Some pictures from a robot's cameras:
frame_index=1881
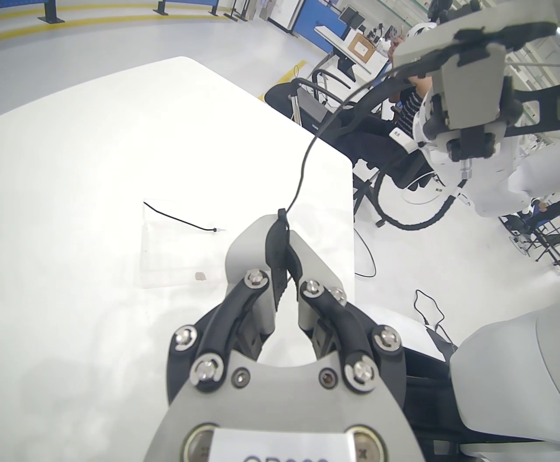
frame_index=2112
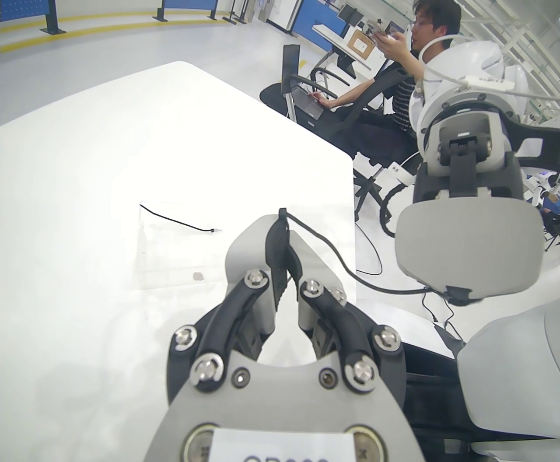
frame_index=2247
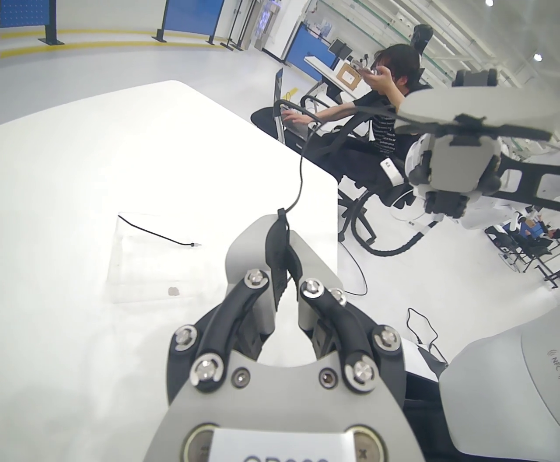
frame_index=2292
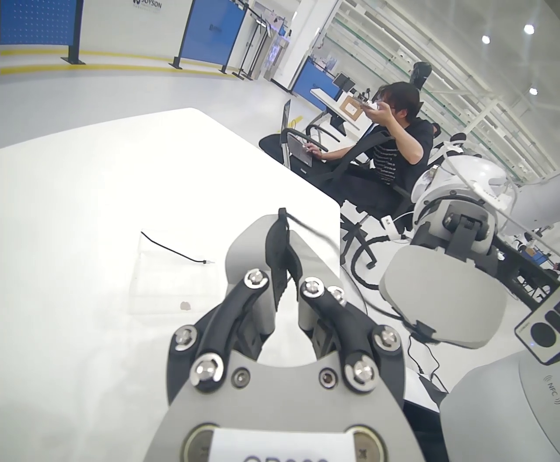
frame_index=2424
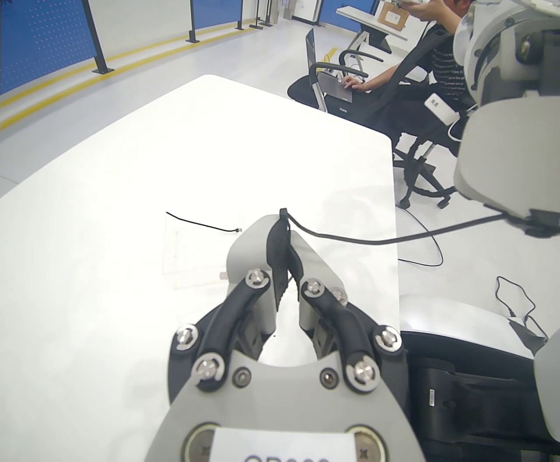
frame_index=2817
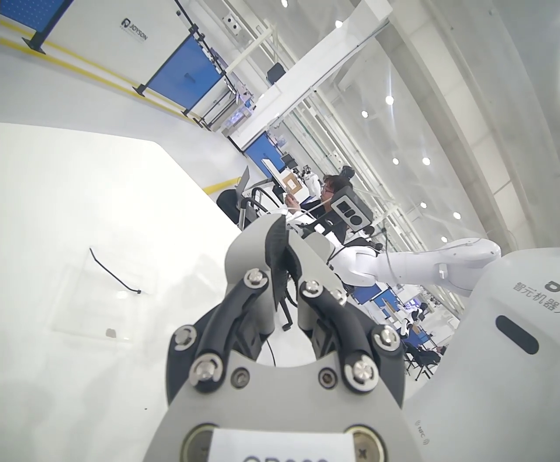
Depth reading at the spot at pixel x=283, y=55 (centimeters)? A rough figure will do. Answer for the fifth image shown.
Approximately 288 centimetres.
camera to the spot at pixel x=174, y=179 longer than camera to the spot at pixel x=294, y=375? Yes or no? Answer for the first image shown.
Yes.
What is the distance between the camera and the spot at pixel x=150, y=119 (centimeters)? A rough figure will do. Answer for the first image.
Somewhere near 37 centimetres.
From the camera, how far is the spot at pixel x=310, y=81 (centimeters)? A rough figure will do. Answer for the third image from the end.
It's about 543 centimetres away.
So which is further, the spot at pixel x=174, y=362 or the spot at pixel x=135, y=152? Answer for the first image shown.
That would be the spot at pixel x=135, y=152.
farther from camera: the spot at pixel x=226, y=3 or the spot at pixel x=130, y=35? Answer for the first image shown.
The spot at pixel x=226, y=3 is deeper.
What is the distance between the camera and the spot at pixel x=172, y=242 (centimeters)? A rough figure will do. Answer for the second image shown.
Roughly 27 centimetres from the viewpoint.
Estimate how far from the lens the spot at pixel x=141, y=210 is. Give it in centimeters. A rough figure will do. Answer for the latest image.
About 43 centimetres.
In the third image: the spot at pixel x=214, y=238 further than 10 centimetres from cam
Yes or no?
Yes.
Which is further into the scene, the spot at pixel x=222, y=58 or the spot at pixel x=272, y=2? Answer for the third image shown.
The farther one is the spot at pixel x=272, y=2.
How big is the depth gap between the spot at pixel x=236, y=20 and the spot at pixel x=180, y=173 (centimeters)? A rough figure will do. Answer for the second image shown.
It's 336 centimetres deeper.
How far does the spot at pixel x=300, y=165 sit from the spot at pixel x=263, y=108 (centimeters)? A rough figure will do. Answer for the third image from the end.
290 centimetres
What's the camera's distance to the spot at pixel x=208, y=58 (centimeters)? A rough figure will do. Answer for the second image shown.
It's about 220 centimetres away.
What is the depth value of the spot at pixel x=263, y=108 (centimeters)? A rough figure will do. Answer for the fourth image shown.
The spot at pixel x=263, y=108 sits about 354 centimetres away.
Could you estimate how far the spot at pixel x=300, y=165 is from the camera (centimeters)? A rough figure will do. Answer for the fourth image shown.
Maybe 124 centimetres.
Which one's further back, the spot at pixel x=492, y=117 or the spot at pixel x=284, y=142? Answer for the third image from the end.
That would be the spot at pixel x=492, y=117.
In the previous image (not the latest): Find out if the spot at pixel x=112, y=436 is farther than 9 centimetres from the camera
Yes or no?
Yes.
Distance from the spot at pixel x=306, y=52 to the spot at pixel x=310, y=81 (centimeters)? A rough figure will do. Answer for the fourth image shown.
Somewhere around 69 centimetres.
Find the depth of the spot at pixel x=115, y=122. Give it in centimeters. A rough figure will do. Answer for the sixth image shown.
About 180 centimetres.
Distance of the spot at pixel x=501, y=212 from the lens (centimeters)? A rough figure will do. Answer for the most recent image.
The spot at pixel x=501, y=212 sits about 340 centimetres away.
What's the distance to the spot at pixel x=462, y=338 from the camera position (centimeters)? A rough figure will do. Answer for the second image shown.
The depth is 137 centimetres.
